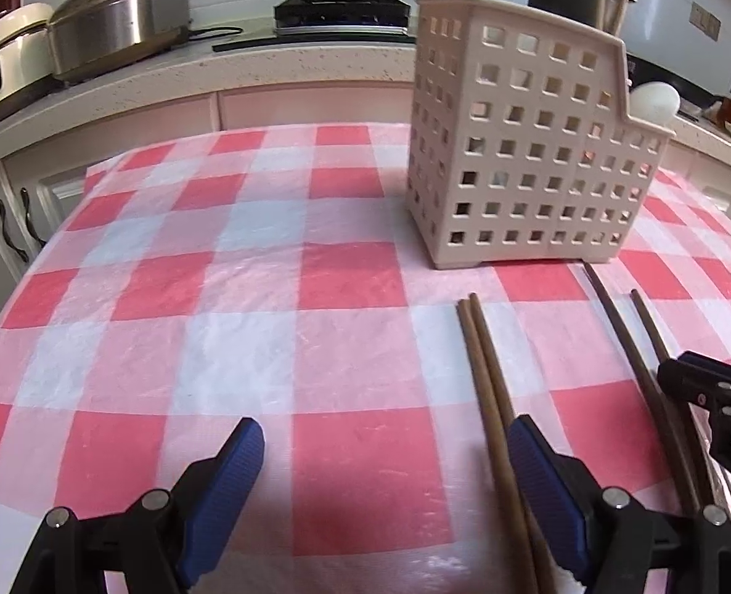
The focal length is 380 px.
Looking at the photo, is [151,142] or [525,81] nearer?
[525,81]

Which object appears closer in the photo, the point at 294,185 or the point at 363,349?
the point at 363,349

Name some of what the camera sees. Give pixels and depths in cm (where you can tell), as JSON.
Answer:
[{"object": "rice cooker", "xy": [117, 18]}, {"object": "table", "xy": [241, 300], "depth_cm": 19.4}]

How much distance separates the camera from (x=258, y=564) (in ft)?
0.33

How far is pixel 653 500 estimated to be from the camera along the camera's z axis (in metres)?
0.11

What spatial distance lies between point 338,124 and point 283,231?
8.86 inches

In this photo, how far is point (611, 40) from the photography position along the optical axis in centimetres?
11.9

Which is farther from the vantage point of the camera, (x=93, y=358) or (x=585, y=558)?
(x=93, y=358)

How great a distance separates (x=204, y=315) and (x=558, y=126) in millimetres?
201

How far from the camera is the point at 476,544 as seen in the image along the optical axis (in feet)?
0.35

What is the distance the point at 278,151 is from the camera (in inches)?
13.64

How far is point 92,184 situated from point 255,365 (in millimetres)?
370

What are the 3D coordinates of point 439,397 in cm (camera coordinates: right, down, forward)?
(3.1, 4.2, 15.4)

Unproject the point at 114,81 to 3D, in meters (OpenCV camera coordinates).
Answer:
(-0.307, -0.266, 0.331)

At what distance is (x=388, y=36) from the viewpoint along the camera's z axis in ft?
1.38

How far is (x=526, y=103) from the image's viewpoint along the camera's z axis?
147mm

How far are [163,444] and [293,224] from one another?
16.0 cm

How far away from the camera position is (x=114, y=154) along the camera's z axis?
38.9cm
